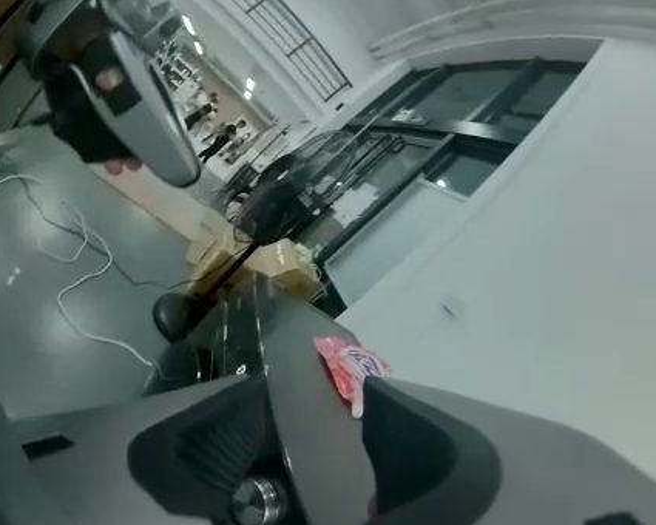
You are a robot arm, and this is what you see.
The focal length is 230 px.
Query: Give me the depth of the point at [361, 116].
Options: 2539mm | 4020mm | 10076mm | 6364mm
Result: 4020mm
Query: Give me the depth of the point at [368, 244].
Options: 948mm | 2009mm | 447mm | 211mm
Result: 2009mm
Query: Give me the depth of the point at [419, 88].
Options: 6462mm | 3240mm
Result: 3240mm
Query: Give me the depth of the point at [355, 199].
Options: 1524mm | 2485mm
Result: 2485mm
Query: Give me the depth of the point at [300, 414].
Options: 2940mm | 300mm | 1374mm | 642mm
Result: 300mm
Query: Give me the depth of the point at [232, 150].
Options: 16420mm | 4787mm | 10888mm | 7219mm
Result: 4787mm
